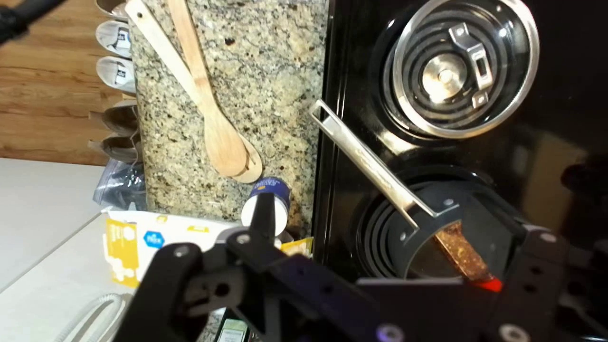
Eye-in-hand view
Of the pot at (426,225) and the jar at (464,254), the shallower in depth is the pot.
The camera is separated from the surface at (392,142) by 0.475 m.
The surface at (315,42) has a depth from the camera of 0.483 m.
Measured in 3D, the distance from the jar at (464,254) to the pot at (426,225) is 0.108 m.
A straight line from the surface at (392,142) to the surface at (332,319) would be 0.422 m long.
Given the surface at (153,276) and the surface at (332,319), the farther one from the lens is the surface at (153,276).
